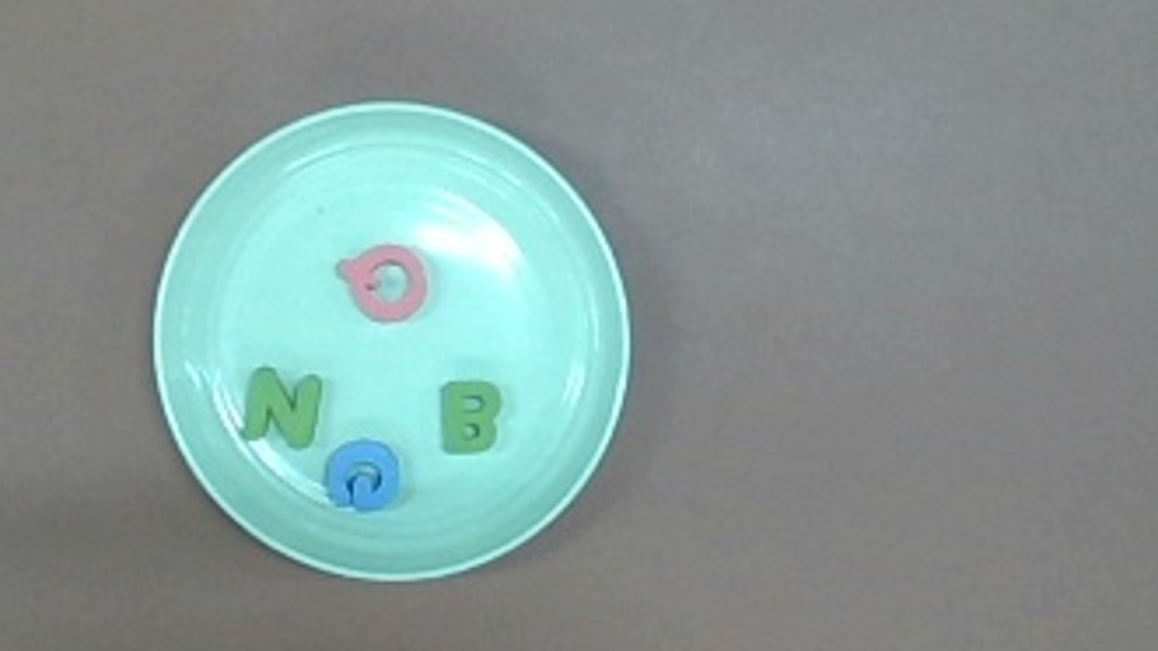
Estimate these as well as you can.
how wide would u say the mint green plate is

19.9 centimetres

